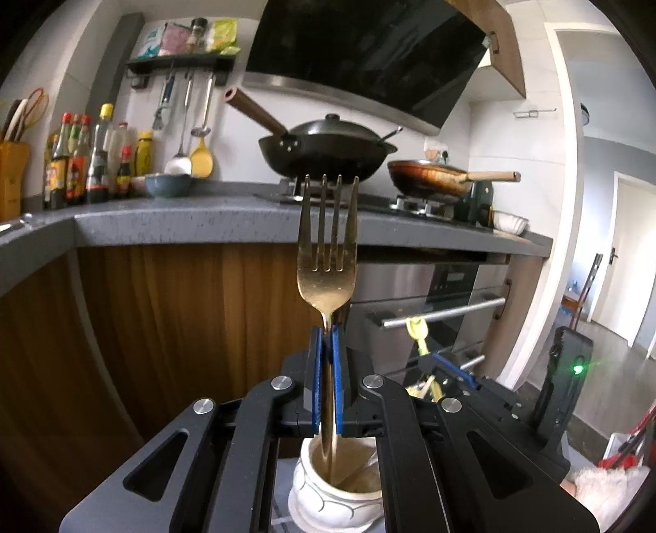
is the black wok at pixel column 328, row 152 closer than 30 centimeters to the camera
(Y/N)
N
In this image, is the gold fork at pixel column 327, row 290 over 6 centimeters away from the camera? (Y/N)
Y
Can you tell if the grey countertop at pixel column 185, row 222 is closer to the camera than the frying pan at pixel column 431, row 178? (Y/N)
Y
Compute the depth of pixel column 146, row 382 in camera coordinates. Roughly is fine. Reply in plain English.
Estimated at 34 centimeters.
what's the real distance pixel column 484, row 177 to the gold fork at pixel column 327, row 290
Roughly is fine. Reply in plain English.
About 70 centimeters.
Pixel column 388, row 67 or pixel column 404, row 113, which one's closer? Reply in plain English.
Pixel column 388, row 67 is nearer the lens.
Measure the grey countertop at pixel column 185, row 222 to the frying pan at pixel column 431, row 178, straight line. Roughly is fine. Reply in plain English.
The distance is about 69 centimeters.
